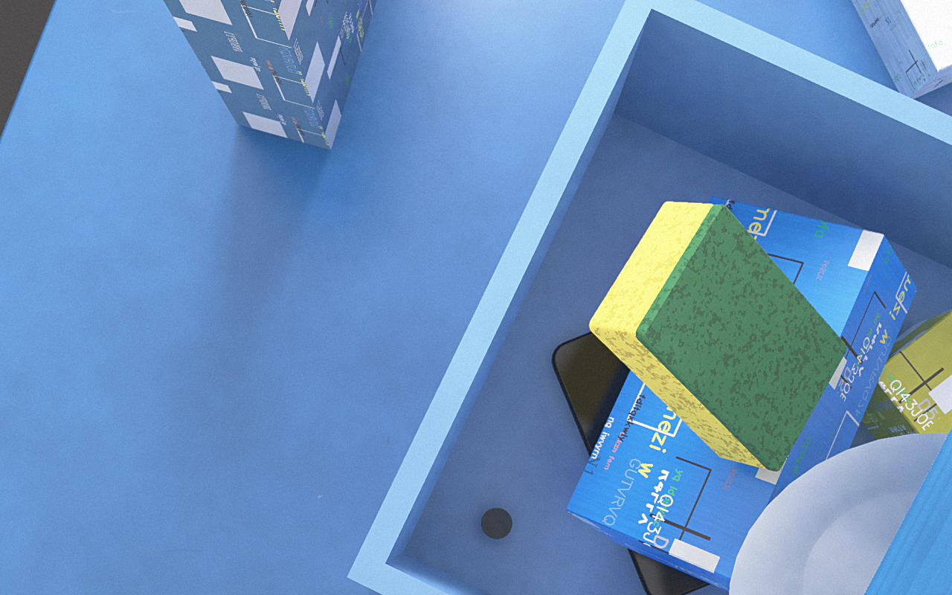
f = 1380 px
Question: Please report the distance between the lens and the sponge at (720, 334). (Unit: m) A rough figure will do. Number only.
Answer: 0.58

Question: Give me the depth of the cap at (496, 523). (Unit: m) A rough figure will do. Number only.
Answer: 0.74

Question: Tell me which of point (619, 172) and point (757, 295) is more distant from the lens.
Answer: point (619, 172)

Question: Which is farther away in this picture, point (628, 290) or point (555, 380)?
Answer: point (555, 380)

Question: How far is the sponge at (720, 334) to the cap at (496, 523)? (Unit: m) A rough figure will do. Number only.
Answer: 0.21

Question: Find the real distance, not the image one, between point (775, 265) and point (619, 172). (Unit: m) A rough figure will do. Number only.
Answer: 0.20

